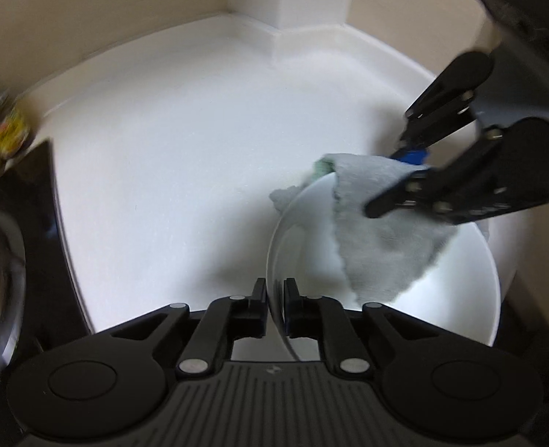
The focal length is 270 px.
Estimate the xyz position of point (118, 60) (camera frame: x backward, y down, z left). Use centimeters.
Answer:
(-35.2, -28.4, 27.2)

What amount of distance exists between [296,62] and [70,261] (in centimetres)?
42.0

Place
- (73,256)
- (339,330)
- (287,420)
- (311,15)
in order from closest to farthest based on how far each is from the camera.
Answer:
(287,420), (339,330), (73,256), (311,15)

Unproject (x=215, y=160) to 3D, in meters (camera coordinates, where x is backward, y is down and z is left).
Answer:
(-0.275, -0.065, 0.062)

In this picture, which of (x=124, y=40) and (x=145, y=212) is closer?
(x=145, y=212)

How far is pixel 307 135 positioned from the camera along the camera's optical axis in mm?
299

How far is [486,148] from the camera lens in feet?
0.334

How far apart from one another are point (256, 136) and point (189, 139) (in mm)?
76

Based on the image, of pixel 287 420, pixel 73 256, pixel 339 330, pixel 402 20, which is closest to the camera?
pixel 287 420

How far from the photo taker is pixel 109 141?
0.292 m

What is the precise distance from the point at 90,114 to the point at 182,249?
0.295 m

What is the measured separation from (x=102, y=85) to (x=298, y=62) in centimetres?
34.3

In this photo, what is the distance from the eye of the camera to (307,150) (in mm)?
287

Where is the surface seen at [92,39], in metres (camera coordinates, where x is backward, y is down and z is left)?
(-0.295, -0.305, 0.300)

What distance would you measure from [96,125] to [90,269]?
0.223m

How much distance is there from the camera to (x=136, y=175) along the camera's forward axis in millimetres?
265

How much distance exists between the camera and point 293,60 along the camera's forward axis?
39.6 centimetres

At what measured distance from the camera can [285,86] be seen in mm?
349

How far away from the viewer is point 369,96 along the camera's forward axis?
0.350 meters

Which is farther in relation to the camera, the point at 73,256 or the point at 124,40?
the point at 124,40

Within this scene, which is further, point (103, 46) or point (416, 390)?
point (103, 46)

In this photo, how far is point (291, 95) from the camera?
0.338 m

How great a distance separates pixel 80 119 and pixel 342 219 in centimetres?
40.5
